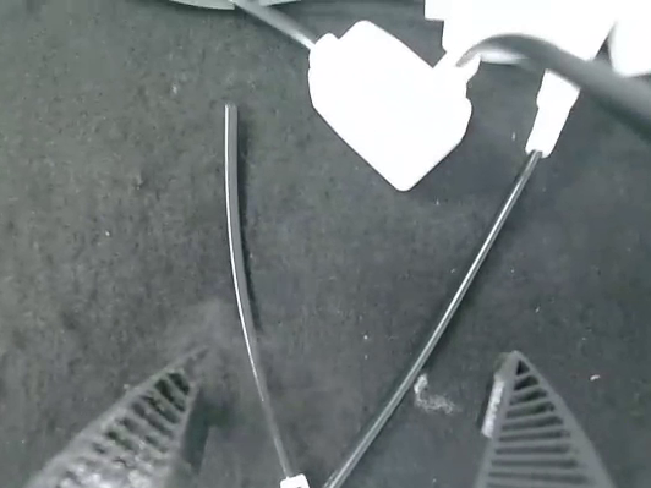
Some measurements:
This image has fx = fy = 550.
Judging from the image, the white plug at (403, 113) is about 5.9 centimetres long.
